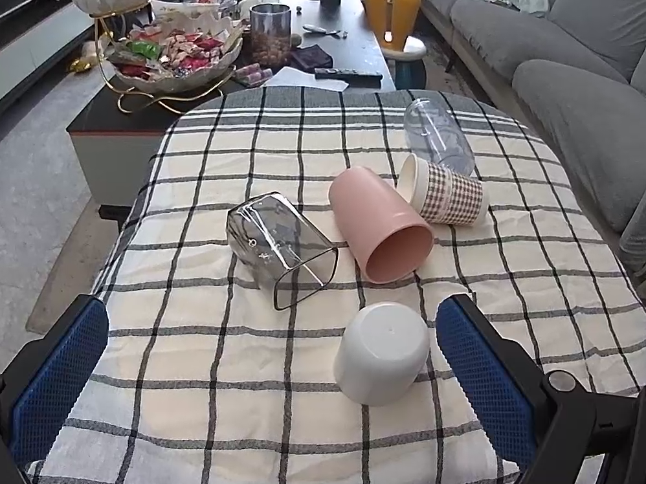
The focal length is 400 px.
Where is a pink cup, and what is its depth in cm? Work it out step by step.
Location: (400, 249)
Edges: (351, 167), (409, 274)
Apparent span = √((409 - 351)² + (274 - 167)²) = 122 px
Actual span ≈ 12.0 cm
Depth = focal length · actual span / apparent span = 400 · 12.0 / 122 = 39.3 cm
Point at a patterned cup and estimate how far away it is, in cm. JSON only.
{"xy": [446, 197], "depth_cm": 37.5}
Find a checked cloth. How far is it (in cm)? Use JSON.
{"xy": [210, 453], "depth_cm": 23.9}
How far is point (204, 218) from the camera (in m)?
0.43
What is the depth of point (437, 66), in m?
1.90
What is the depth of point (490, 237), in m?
0.39
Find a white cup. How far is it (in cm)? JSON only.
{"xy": [386, 345], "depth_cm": 24.1}
